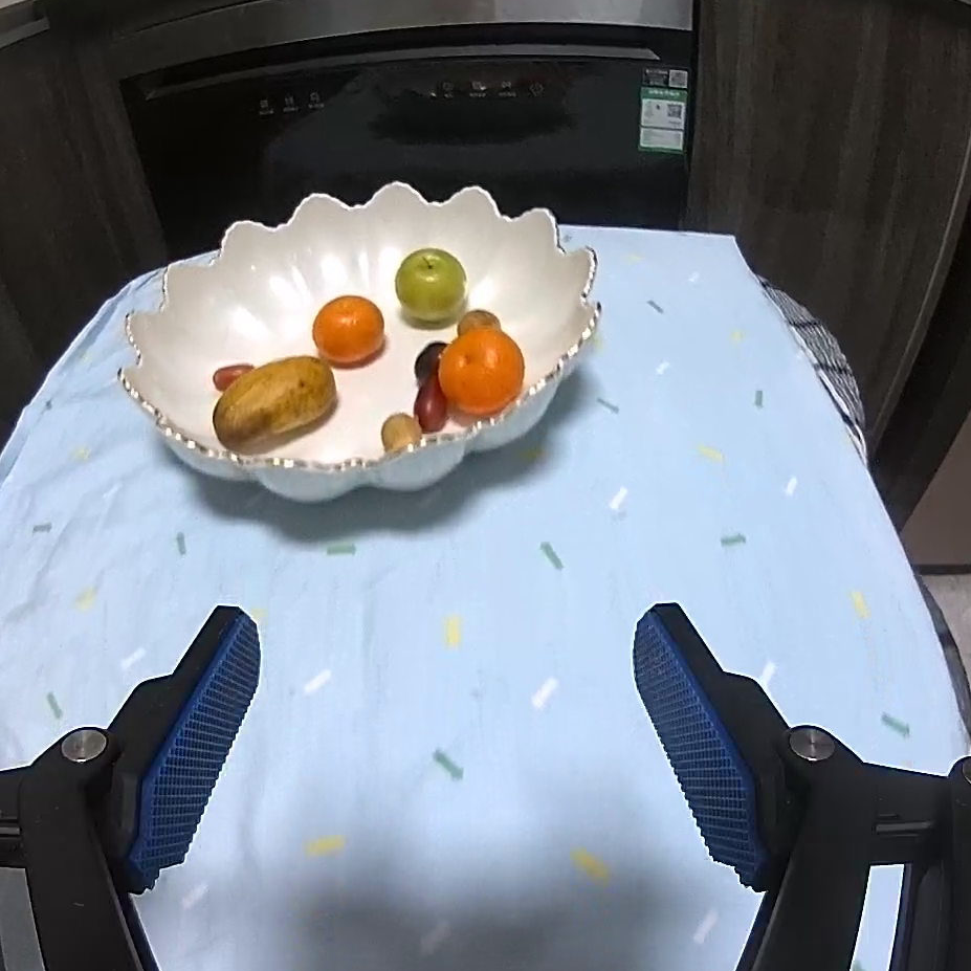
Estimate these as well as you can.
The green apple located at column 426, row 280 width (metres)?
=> 0.045 m.
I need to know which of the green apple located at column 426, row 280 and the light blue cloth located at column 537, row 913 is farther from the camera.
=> The green apple.
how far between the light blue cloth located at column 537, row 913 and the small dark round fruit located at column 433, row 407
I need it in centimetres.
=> 25.4 cm.
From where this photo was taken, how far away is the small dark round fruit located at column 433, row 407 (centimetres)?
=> 35.2 cm.
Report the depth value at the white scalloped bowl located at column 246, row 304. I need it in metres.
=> 0.439 m.
